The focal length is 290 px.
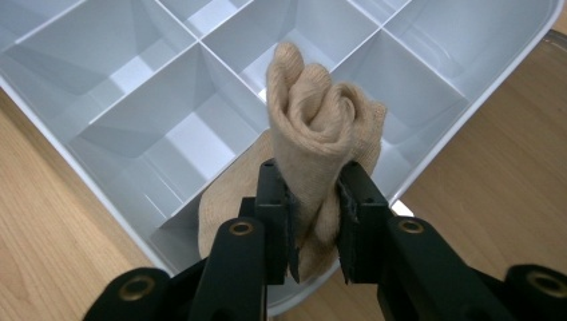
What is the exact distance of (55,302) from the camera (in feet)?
0.563

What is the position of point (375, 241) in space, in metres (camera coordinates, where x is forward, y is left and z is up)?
(0.072, -0.023, -0.020)

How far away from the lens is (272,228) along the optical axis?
0.236 feet

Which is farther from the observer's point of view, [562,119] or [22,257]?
[562,119]

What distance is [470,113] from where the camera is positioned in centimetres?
12.5

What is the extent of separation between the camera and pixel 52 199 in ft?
0.611

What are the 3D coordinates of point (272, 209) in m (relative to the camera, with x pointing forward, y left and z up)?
(0.072, 0.003, -0.012)

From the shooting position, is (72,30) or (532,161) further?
(532,161)

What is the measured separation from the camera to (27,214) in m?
0.183

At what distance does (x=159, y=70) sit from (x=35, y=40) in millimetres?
70

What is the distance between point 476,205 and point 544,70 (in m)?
0.124

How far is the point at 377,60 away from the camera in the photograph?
181 mm

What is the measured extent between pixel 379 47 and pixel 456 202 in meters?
0.115

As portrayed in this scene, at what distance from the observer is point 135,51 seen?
0.206 m

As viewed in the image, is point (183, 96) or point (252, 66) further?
point (252, 66)

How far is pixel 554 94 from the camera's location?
21.6 cm

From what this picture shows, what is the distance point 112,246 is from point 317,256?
0.150 m

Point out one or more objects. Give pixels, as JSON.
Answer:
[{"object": "rolled beige sock", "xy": [320, 126]}]
